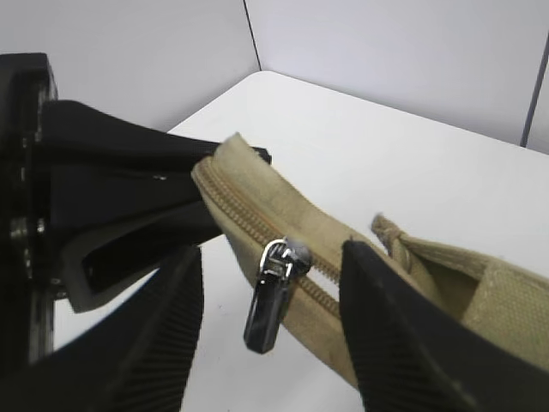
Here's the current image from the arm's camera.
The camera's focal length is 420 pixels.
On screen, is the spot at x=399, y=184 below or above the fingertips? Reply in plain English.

The spot at x=399, y=184 appears above the fingertips in the picture.

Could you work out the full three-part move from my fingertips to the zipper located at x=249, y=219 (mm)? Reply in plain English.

For the jaws to reach the zipper located at x=249, y=219, they need to travel 7 mm to the left, 13 mm up and 13 mm forward.

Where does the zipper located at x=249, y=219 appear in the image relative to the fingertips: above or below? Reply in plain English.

The zipper located at x=249, y=219 appears above the fingertips in the image.

